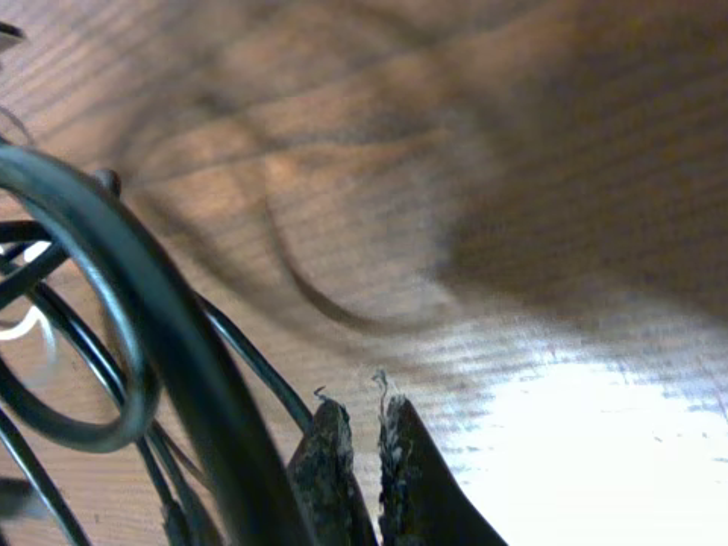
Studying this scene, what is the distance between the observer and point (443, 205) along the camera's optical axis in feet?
0.422

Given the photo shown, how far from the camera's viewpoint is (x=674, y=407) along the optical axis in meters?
0.111

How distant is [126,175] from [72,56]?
0.175ft

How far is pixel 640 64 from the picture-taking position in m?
0.104

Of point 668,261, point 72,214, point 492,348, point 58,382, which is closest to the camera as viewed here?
point 72,214

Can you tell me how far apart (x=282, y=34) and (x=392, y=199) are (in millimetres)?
60

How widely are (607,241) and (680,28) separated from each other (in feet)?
0.149

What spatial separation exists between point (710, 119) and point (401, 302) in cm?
8.2

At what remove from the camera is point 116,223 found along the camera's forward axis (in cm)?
6.3

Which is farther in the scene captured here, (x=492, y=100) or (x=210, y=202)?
(x=210, y=202)

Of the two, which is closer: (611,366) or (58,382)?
(611,366)

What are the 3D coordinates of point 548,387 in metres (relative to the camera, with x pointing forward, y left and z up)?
(0.123, -0.046, -0.029)

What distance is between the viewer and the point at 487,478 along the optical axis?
0.135 m

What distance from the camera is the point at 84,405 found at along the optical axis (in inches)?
8.72

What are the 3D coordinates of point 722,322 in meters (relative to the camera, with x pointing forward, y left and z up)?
(0.104, -0.076, -0.010)

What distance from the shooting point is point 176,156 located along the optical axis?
6.71 inches

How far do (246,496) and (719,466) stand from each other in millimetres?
108

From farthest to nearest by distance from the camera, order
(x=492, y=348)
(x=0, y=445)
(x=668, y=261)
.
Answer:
(x=0, y=445), (x=492, y=348), (x=668, y=261)

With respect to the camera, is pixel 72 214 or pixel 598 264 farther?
pixel 598 264

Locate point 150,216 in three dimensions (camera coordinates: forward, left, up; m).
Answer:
(0.181, 0.079, 0.021)

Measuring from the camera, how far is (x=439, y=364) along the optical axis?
136 mm

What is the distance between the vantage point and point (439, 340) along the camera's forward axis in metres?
0.135

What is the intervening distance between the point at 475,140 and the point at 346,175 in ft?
0.124
